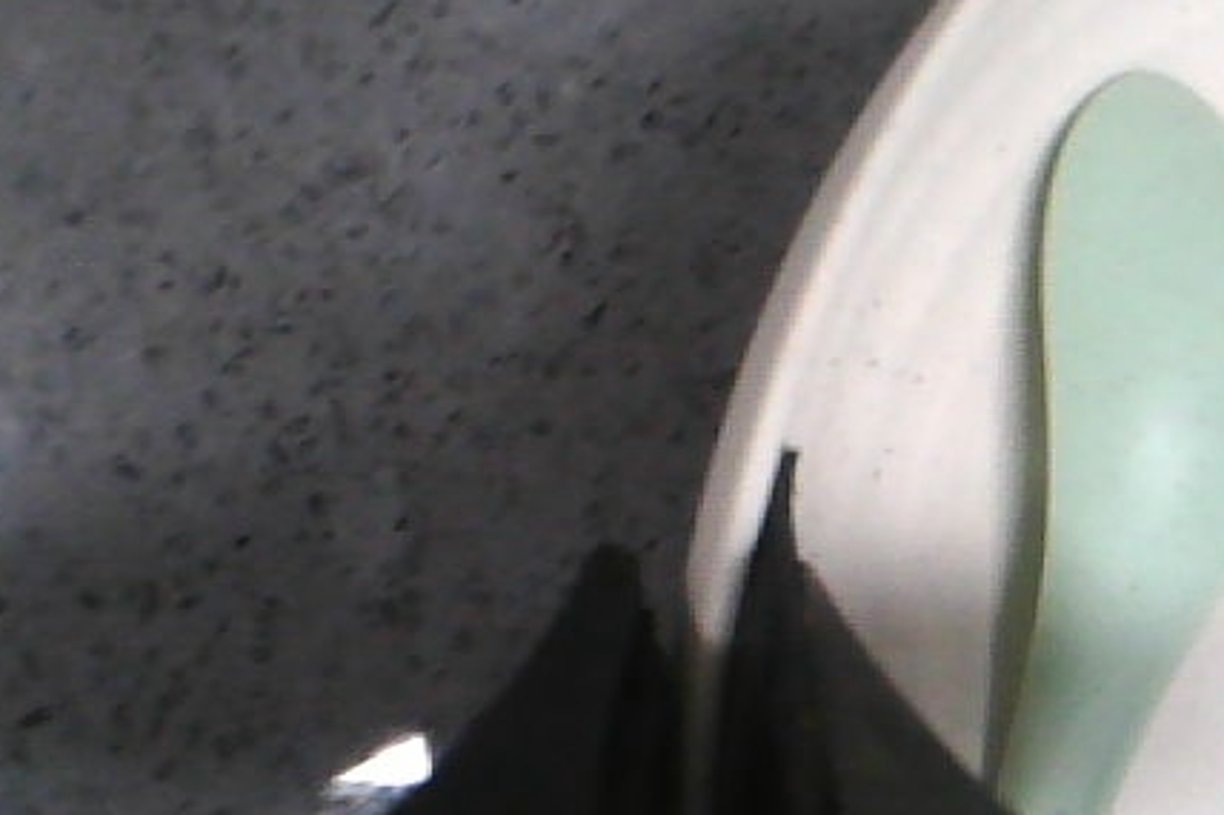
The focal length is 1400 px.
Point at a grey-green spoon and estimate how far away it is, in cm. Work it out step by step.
Location: (1165, 258)
Opposite edges: (1129, 765), (1188, 90)
Apparent size = sqrt((1188 - 1129)**2 + (765 - 90)**2) = 678 px
Real size ~ 8.2 cm
Depth = focal length * real size / apparent size = 1400 * 8.2 / 678 = 16.9 cm
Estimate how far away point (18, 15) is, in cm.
16.5
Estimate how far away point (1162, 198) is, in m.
0.167
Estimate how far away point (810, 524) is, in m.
0.148
